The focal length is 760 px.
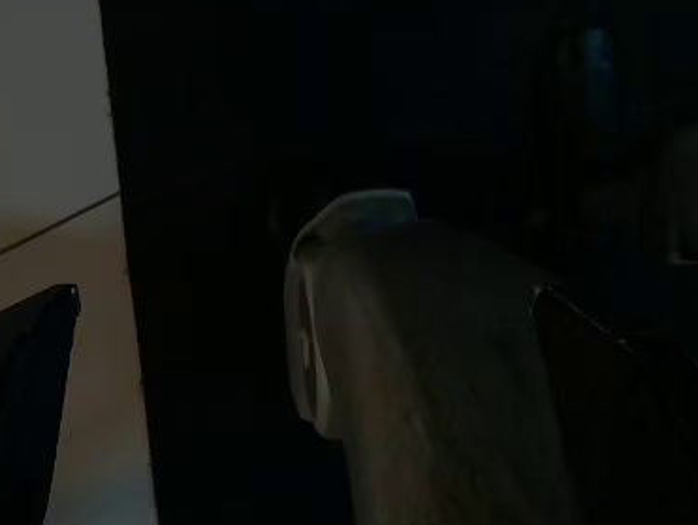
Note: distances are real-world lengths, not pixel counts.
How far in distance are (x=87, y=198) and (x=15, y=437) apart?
51.6 cm

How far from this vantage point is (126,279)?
22.81 inches

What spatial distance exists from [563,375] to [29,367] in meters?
0.070

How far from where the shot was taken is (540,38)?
568 mm

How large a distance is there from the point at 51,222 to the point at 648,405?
21.56 inches

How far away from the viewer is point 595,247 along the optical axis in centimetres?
62.0

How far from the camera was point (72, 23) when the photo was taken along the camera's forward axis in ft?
1.723

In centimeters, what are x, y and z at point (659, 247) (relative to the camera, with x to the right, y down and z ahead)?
(19.1, -1.0, 48.7)

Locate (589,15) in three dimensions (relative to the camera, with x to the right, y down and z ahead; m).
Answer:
(0.179, -0.185, 0.571)

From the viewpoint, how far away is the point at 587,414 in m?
0.099

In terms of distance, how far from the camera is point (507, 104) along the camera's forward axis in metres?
0.578

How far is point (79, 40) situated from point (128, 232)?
15.1 centimetres

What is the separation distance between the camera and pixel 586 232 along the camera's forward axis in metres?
0.603

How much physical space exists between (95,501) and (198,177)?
0.290 m

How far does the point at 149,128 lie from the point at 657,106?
39.2 centimetres

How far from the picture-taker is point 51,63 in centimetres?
53.0

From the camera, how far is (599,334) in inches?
3.78

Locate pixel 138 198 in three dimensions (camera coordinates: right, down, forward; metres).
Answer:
(-0.164, -0.050, 0.565)
